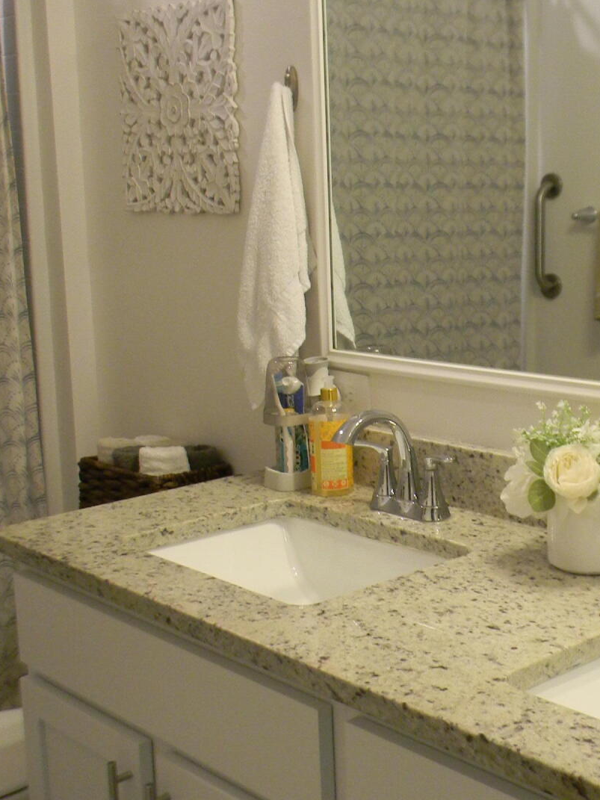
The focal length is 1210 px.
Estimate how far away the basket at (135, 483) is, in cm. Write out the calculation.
Opposite edges: (78, 496), (230, 464)
Physical span ≈ 31.0 cm
Apparent span = √((230 − 78)² + (496 − 464)²) = 155 px
Depth = focal length × physical span ÷ apparent span = 1210 × 31.0 ÷ 155 = 242.0 cm
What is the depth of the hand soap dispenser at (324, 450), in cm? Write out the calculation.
Opposite edges: (328, 386), (333, 496)
Physical span ≈ 18.3 cm
Apparent span = √((333 − 328)² + (496 − 386)²) = 110 px
Depth = focal length × physical span ÷ apparent span = 1210 × 18.3 ÷ 110 = 201.3 cm
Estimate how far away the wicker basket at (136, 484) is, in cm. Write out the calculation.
Opposite edges: (79, 483), (232, 468)
Physical span ≈ 30.8 cm
Apparent span = √((232 − 79)² + (483 − 468)²) = 154 px
Depth = focal length × physical span ÷ apparent span = 1210 × 30.8 ÷ 154 = 242.0 cm
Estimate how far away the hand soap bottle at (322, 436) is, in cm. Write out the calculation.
Opposite edges: (327, 387), (333, 496)
Physical span ≈ 18.3 cm
Apparent span = √((333 − 327)² + (496 − 387)²) = 109 px
Depth = focal length × physical span ÷ apparent span = 1210 × 18.3 ÷ 109 = 203.1 cm
